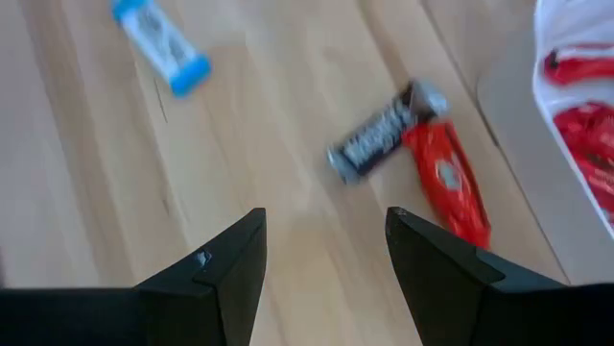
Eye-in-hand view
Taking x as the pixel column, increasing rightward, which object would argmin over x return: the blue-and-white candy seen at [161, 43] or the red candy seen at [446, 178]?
The blue-and-white candy.

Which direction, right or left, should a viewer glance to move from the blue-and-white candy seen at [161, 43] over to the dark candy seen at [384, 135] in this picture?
Right.

